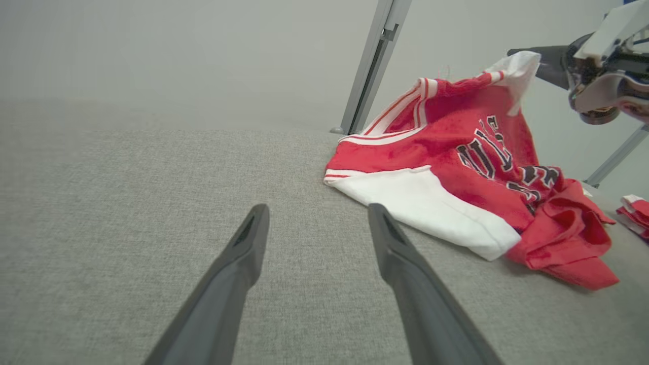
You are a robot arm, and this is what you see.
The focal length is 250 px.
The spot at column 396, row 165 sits 25 centimetres from the camera.
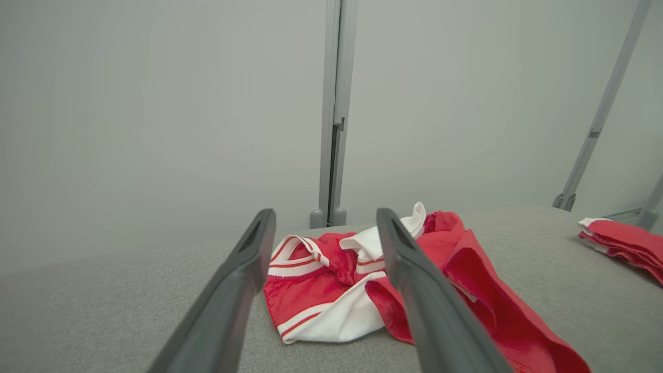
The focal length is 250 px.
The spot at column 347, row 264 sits 28 centimetres from the camera.
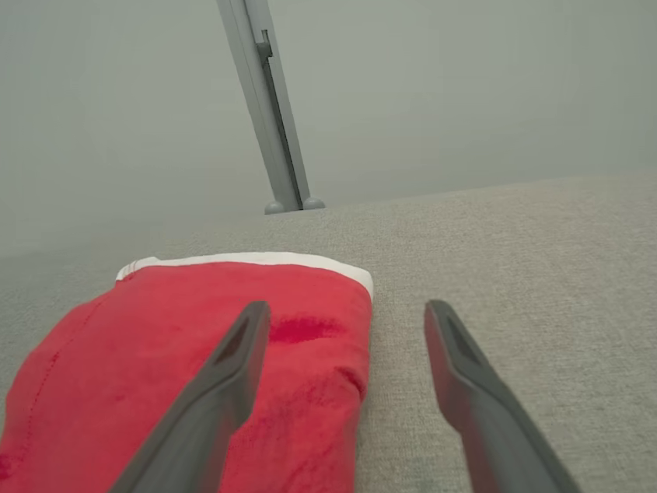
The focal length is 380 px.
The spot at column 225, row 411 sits 7 centimetres from the camera.
